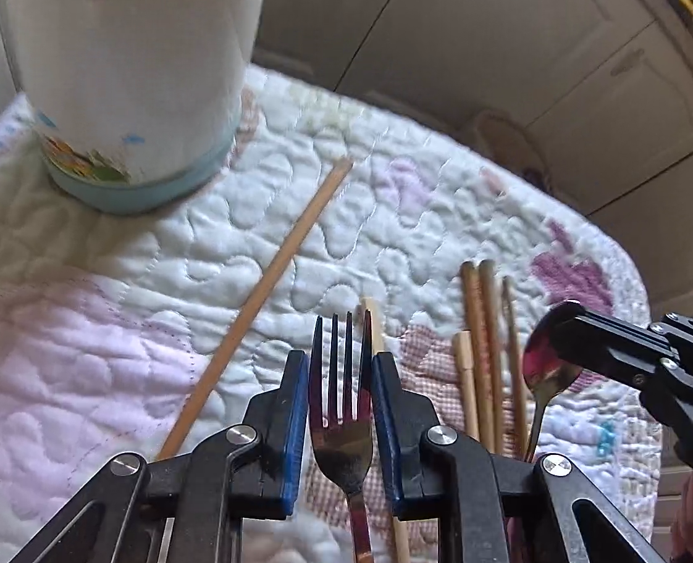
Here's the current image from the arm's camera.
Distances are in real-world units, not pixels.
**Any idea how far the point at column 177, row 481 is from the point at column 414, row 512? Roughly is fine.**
Looks like 0.05m.

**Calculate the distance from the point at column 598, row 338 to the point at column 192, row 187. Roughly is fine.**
Just about 0.19m.

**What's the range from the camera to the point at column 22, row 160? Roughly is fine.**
That's 0.13m.

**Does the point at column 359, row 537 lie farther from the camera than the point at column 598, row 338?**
Yes

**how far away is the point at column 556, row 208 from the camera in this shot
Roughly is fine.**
It's 0.29m away.

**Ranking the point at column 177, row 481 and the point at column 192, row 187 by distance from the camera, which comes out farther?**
The point at column 192, row 187 is further.

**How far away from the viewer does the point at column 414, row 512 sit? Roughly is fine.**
0.07m, roughly.

